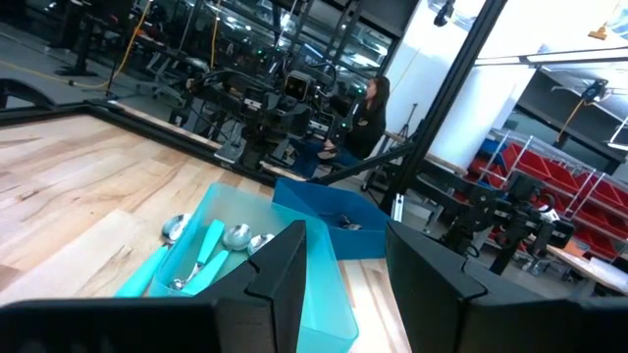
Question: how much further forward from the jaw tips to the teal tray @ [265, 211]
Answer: ~35cm

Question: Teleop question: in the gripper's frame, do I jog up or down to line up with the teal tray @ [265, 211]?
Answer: down

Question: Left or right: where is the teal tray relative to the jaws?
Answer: left

